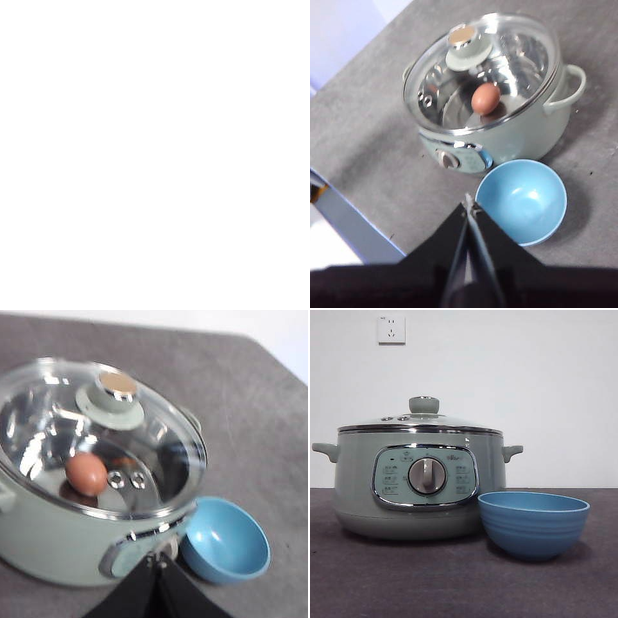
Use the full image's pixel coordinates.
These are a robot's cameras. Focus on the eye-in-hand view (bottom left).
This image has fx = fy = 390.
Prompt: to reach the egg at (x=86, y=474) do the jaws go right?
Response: No

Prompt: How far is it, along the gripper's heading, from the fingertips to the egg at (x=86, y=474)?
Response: 30.3 cm

